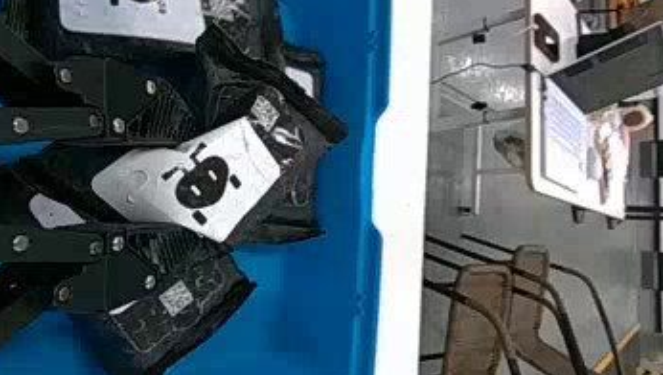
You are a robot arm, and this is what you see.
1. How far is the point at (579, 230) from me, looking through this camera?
391 centimetres.
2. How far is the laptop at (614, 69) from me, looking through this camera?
98 centimetres.
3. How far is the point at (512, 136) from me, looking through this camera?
137 centimetres.
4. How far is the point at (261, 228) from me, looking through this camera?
26 centimetres.
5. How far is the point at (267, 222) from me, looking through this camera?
27 centimetres.
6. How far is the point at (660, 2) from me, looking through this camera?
356 centimetres.
